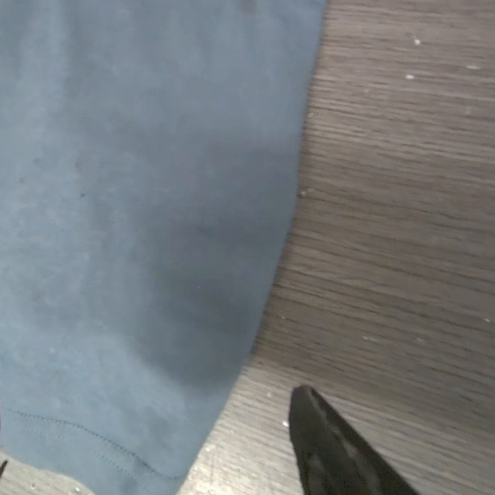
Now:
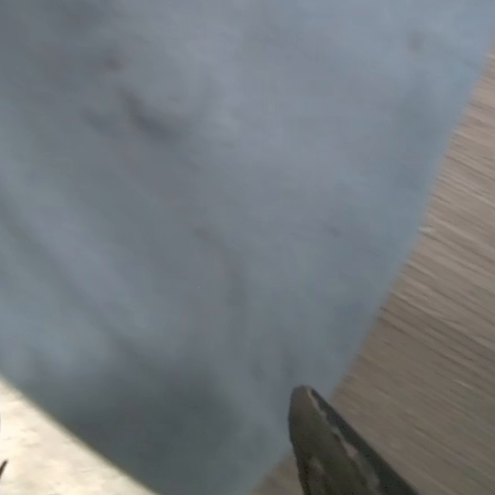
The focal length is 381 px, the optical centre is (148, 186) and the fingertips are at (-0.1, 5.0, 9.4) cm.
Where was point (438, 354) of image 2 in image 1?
[339, 315]
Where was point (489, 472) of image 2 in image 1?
[411, 419]
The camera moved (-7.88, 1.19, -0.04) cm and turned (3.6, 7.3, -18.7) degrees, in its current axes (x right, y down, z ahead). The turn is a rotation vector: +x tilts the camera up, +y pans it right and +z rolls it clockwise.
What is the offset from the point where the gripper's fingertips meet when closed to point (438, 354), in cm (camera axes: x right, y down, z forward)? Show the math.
Match in image 1: (339, 315)
Lens distortion: small
Without the rotation = (339, 315) rotated by (-3.6, -7.3, 18.7) degrees = (234, 381)
Parallax in x = 234 - 438 = -204 px
Pixels from centre = 234 - 148 = 86 px
Depth = (focal length * move right - pixels from centre * move ahead) / parallax = (381 * (-7.88) - 86 * (-0.04)) / (-204) = (-3002.28 - (-3.44)) / (-204) = -2998.84 / (-204) = 14.7 cm
Right of the camera ~ 11.3 cm
Down from the camera ~ 6.1 cm
Offset = (right, down, depth) - fingertips = (11.3, 6.1, 14.7) - (-0.1, 5.0, 9.4) = (11.4, 1.1, 5.3) cm
Between the fingers? no
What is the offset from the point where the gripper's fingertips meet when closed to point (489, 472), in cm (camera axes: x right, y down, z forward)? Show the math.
Match in image 1: (411, 419)
Lens distortion: small
Without the rotation = (411, 419) rotated by (-3.6, -7.3, 18.7) degrees = (268, 501)
Parallax in x = 268 - 489 = -221 px
Pixels from centre = 268 - 148 = 120 px
Depth = (focal length * move right - pixels from centre * move ahead) / parallax = (381 * (-7.88) - 120 * (-0.04)) / (-221) = (-3002.28 - (-4.8)) / (-221) = -2997.48 / (-221) = 13.6 cm
Right of the camera ~ 12.3 cm
Down from the camera ~ 9.6 cm
Offset = (right, down, depth) - fingertips = (12.3, 9.6, 13.6) - (-0.1, 5.0, 9.4) = (12.4, 4.6, 4.2) cm
Between the fingers? no
